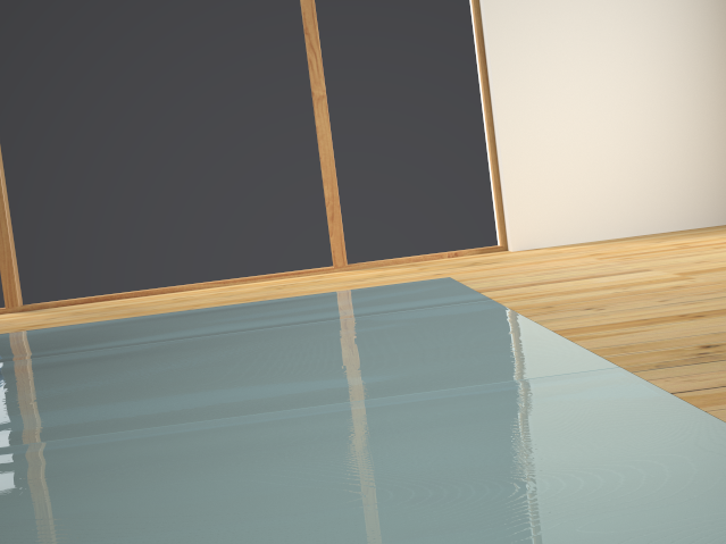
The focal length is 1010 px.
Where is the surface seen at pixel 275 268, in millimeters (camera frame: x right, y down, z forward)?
(-504, -20, 5794)

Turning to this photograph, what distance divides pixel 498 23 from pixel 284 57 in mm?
1218

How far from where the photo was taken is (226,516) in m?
1.36

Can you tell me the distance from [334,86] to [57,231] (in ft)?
5.85

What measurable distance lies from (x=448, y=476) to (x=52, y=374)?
1856mm

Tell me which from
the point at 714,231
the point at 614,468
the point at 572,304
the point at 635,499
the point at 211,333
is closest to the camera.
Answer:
the point at 635,499

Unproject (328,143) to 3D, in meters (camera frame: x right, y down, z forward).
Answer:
(-0.20, -0.73, 5.74)

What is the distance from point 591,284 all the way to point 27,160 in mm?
3497

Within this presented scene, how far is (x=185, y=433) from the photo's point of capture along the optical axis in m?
1.91

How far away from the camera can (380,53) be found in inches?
226

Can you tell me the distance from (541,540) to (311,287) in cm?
382

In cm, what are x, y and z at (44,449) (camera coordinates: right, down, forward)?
(-61, 34, 192)

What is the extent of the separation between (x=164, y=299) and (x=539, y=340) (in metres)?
3.22

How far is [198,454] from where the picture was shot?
173 centimetres

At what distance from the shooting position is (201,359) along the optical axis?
2.89 metres

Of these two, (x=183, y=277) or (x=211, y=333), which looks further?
(x=183, y=277)

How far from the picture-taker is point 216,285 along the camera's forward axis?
5.76m

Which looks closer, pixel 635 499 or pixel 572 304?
pixel 635 499

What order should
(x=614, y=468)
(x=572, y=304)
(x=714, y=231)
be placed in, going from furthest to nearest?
(x=714, y=231), (x=572, y=304), (x=614, y=468)

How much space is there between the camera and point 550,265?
4551 millimetres

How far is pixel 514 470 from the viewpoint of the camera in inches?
55.3

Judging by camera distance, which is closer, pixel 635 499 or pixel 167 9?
pixel 635 499

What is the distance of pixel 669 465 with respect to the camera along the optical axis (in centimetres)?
134
